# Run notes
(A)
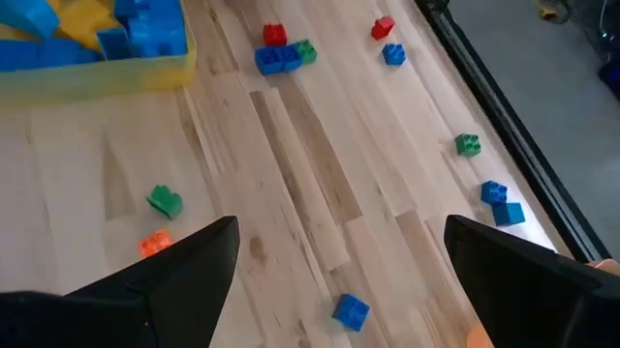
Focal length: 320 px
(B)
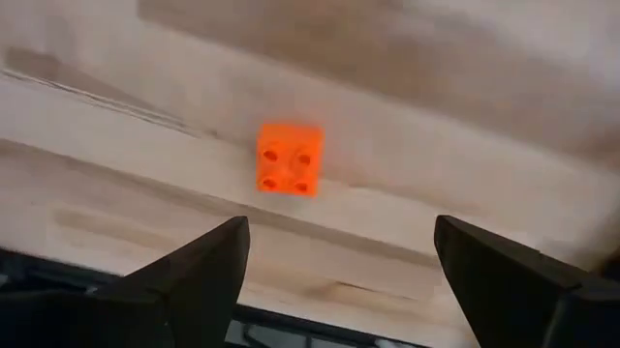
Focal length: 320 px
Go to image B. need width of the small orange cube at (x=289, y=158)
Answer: 30 millimeters
